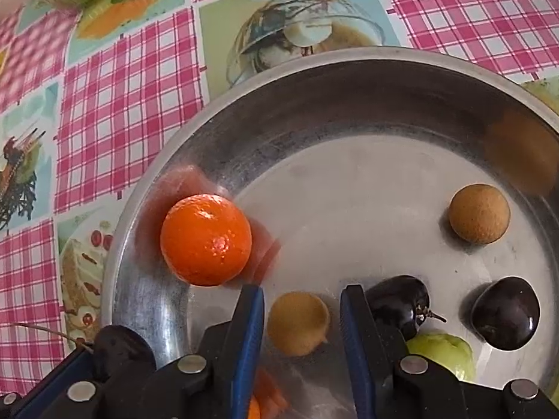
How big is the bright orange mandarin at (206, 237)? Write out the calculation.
Actual size ~ 4.0 cm
Endpoints: (206, 193), (206, 287)
Apparent size = 287 - 193 = 94 px
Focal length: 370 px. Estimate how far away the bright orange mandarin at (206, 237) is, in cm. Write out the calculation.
Depth = focal length * actual size / apparent size = 370 * 4.0 / 94 = 15.7 cm
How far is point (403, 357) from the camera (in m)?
0.084
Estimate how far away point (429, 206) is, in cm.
16.2
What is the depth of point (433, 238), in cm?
15.8
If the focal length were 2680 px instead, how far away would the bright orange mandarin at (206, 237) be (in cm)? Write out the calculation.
Depth = focal length * actual size / apparent size = 2680 * 4.0 / 94 = 114.0 cm
